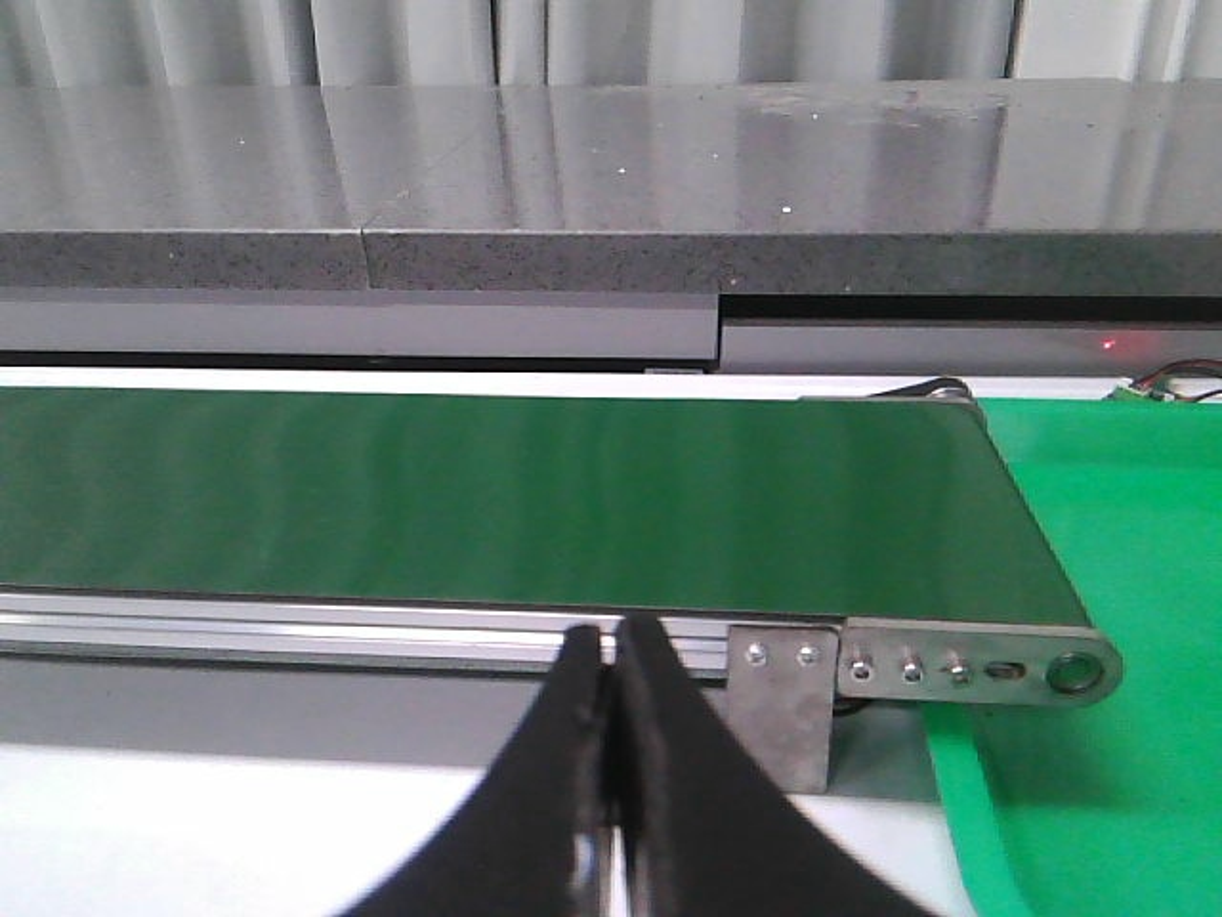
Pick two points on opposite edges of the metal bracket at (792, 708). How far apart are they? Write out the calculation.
Real size ≈ 3.1 cm
Opposite edges: (728, 707), (831, 710)
Apparent size = √((831 − 728)² + (710 − 707)²) = 103 px
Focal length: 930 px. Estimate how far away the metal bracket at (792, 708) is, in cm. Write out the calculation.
Distance from the camera = focal length × real size / apparent size = 930 × 3.1 / 103 = 28.0 cm
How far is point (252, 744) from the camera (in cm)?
33.2
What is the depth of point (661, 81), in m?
1.05
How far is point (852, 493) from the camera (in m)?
0.34
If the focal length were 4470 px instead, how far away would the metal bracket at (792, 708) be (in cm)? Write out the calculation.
Distance from the camera = focal length × real size / apparent size = 4470 × 3.1 / 103 = 134.5 cm
